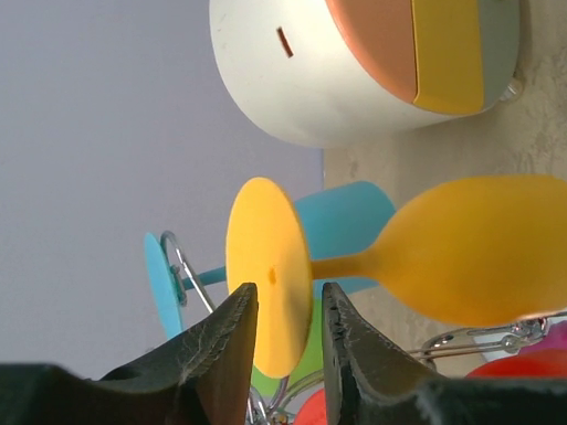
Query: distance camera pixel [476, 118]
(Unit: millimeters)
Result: It's about 449 millimeters away.
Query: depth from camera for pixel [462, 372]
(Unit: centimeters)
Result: Somewhere near 47.5 centimeters.
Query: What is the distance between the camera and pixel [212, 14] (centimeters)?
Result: That's 39.7 centimeters.
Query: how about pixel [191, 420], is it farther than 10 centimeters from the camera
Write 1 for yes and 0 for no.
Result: 0
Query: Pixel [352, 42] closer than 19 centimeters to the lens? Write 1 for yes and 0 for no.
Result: 0
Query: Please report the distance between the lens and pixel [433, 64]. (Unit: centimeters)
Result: 30.7 centimeters, roughly.
